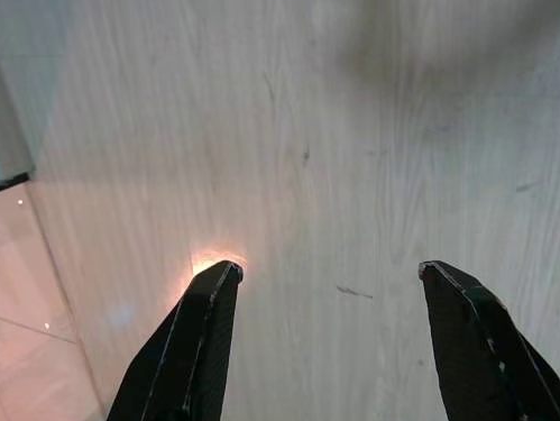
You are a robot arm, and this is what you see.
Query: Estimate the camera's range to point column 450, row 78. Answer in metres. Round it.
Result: 0.35 metres
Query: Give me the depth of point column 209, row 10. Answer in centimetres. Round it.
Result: 43 centimetres
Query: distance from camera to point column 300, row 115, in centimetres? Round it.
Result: 44 centimetres
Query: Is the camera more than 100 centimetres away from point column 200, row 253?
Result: No
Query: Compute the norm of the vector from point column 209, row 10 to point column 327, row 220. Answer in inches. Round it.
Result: 9 inches
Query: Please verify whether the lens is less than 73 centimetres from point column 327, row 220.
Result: Yes
